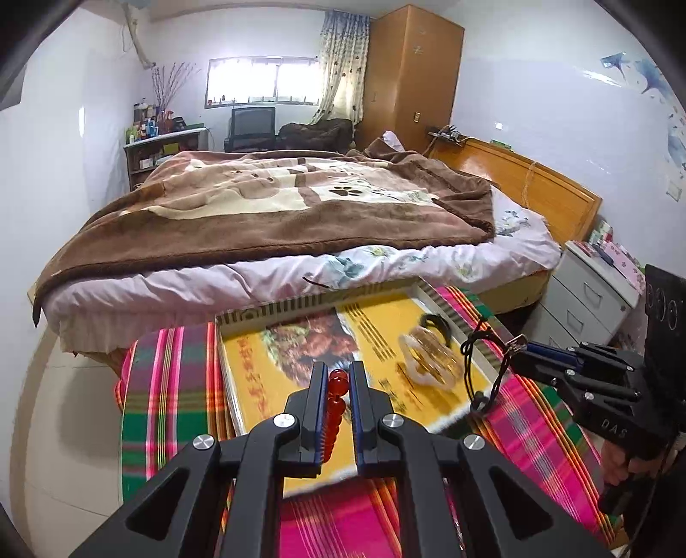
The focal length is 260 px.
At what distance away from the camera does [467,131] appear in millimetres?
1596

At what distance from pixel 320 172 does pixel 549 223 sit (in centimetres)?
125.9

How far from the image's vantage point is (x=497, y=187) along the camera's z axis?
1351 millimetres

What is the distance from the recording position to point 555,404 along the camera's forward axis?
11.07 inches

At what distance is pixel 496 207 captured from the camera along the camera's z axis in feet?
3.58

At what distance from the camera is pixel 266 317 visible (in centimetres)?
34.5

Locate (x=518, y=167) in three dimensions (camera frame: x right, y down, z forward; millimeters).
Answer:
(1103, -823, 1200)

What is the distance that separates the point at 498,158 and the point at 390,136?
0.84 m

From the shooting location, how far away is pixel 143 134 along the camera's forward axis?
1447 millimetres

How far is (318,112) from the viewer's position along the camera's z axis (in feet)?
6.87

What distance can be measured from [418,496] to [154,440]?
0.926 feet

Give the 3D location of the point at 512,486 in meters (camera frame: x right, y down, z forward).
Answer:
(0.045, 0.049, 0.044)

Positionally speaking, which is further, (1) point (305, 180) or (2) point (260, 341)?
(1) point (305, 180)

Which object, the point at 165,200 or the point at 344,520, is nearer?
the point at 344,520

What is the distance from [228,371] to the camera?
11.15 inches

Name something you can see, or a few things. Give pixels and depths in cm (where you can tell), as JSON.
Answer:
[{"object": "yellow-lined tray", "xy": [266, 374], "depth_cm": 28.9}, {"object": "cord", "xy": [478, 365]}, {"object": "red bead bracelet", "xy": [335, 401]}]

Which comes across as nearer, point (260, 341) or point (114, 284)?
point (260, 341)

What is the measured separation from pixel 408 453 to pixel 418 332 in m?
0.26
